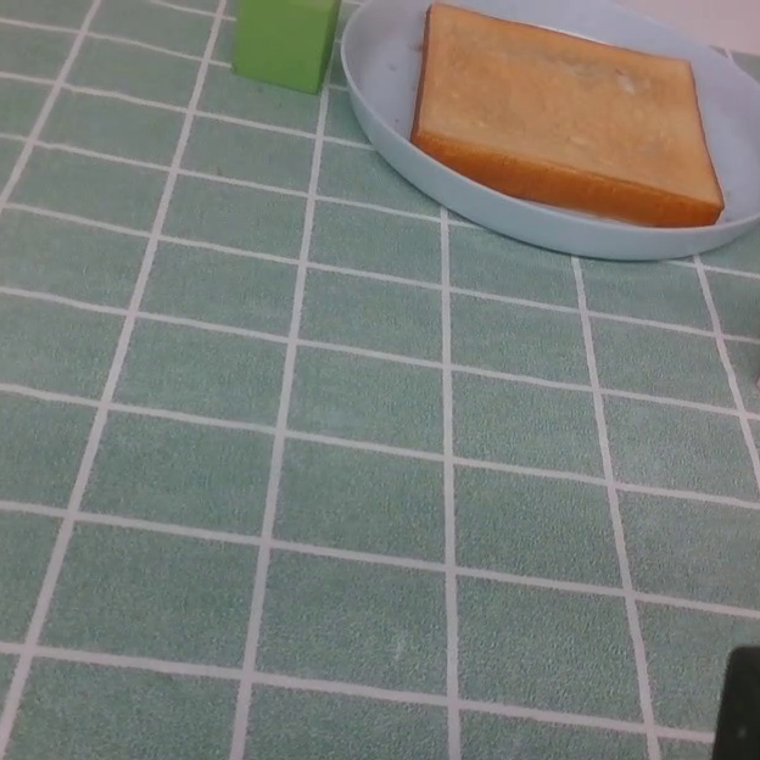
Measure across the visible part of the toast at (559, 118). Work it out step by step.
True span ≈ 11.5 cm
Endpoints: (419, 85), (711, 155)
Span in pixels = √((711 - 419)² + (155 - 85)²) = 300 px
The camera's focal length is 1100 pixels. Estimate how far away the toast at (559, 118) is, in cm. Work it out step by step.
Depth = focal length · true span / span in pixels = 1100 · 11.5 / 300 = 42.2 cm
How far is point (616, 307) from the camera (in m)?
0.376
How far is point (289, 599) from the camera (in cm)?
26.3
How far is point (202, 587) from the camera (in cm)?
26.0
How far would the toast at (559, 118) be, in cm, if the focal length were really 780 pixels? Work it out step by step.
Depth = focal length · true span / span in pixels = 780 · 11.5 / 300 = 29.9 cm
